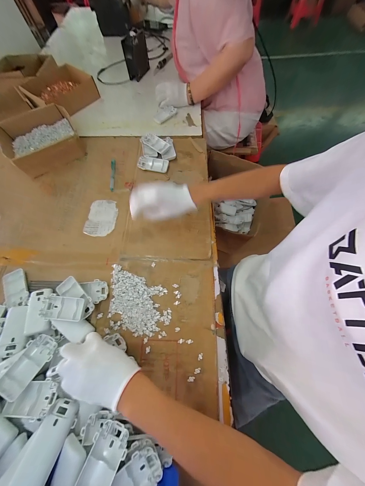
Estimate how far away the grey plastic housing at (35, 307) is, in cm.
37.6
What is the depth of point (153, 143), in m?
0.575
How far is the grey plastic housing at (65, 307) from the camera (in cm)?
36.5
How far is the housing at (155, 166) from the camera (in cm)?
55.6
